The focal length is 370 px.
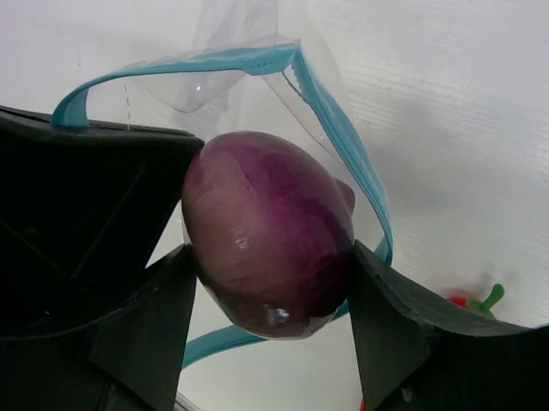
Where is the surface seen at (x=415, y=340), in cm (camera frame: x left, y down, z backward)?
(-2.6, 2.5, -6.8)

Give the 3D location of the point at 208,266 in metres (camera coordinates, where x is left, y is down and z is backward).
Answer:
(0.021, 0.020, -0.120)

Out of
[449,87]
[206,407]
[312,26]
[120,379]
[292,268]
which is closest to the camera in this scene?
[120,379]

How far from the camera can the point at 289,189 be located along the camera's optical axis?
4.58 inches

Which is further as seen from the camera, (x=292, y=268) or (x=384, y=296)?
(x=292, y=268)

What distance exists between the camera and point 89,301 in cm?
9.1

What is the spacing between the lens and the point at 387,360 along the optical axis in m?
0.086

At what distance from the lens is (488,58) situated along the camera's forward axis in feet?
0.688

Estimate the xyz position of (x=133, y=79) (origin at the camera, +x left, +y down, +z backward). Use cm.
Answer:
(13.9, -12.4, -36.6)

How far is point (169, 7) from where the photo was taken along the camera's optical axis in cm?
33.0

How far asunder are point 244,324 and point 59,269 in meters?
0.058

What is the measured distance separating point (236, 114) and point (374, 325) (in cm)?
24.2

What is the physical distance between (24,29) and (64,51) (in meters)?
0.086

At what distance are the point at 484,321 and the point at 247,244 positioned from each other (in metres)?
0.065

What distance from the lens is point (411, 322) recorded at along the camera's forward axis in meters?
0.070

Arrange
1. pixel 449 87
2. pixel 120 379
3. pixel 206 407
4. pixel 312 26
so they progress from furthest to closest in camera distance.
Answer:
1. pixel 206 407
2. pixel 312 26
3. pixel 449 87
4. pixel 120 379

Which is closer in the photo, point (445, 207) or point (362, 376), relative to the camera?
point (362, 376)

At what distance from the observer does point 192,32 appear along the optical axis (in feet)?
1.051

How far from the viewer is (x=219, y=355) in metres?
0.345

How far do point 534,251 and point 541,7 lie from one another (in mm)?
136

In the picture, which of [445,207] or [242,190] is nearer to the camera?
[242,190]

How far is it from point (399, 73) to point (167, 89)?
0.687 feet

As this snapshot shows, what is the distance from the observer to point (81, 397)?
0.065m
